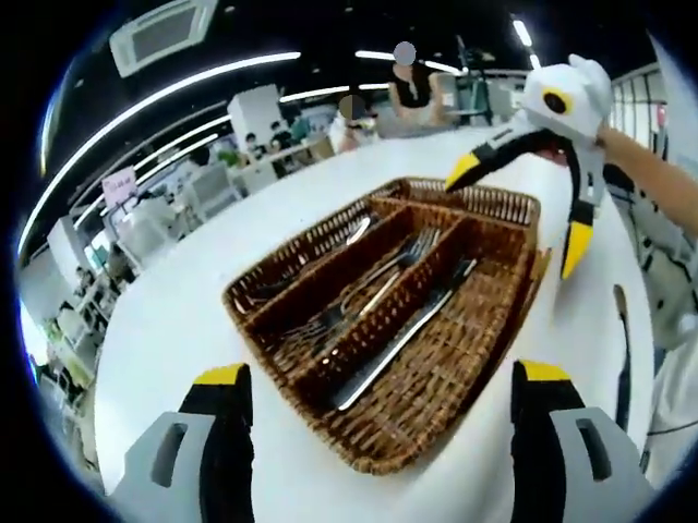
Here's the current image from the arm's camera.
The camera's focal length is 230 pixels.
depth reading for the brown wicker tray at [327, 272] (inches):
9.4
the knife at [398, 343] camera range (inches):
7.3
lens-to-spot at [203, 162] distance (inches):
58.6
